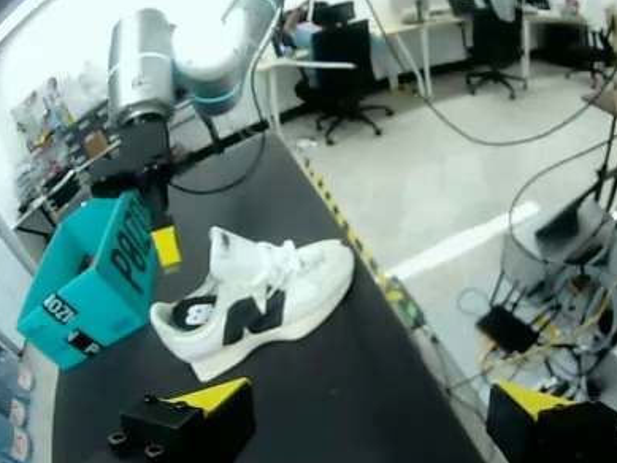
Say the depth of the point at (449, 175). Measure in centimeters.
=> roughly 190.1 cm
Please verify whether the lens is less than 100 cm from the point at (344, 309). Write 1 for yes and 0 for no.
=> 1
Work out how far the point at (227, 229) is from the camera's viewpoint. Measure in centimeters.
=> roughly 70.6 cm
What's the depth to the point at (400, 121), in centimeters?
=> roughly 266.6 cm
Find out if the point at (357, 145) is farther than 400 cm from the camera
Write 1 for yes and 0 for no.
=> 0
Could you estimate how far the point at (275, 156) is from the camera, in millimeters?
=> roughly 916 mm
